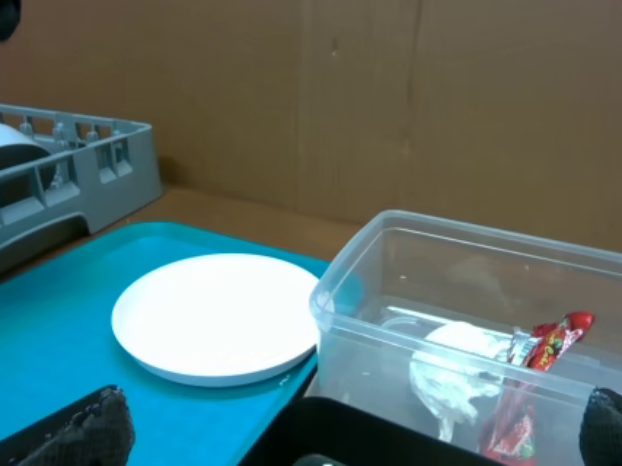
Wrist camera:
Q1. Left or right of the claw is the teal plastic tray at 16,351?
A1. Left.

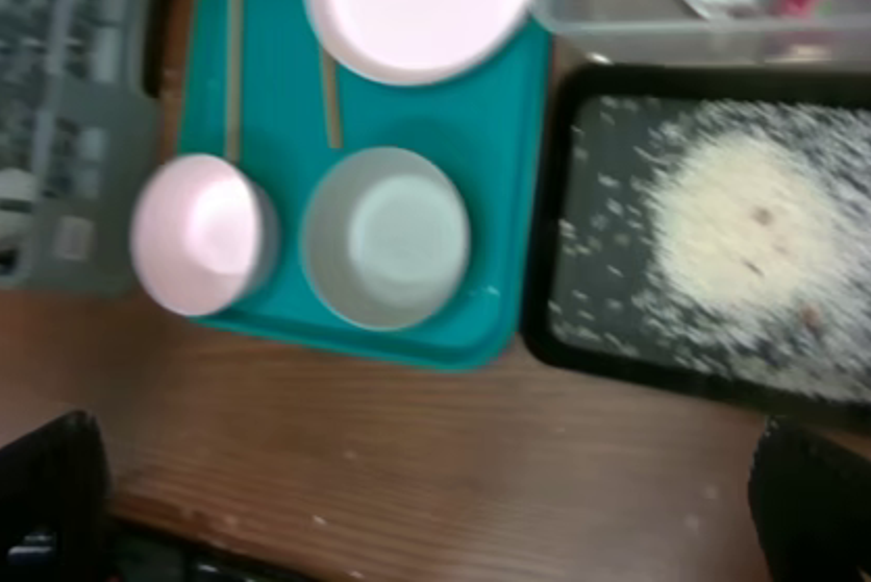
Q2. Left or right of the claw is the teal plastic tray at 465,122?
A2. Right.

